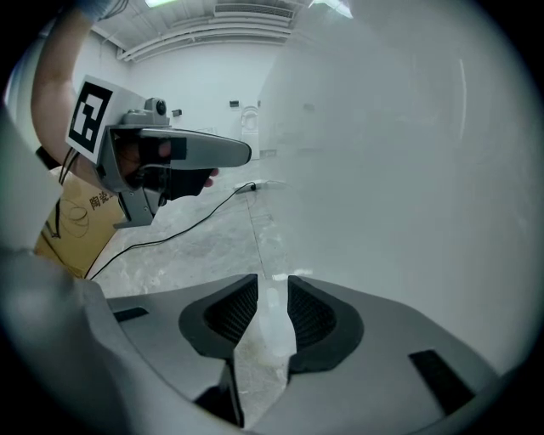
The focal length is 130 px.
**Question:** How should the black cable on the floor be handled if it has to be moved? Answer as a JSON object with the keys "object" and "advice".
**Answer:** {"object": "black cable", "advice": "Lift it gently and move it aside without yanking or kinking it, since it may be connected to something."}

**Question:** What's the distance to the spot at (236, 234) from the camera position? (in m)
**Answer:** 0.519 m

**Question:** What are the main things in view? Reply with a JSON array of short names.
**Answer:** ["gripper jaws with black pads", "second grey gripper held by a person", "black and white square marker", "person's arm", "brown box", "black cable", "large smooth white surface", "floor", "wall", "ceiling"]

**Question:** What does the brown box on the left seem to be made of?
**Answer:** Cardboard

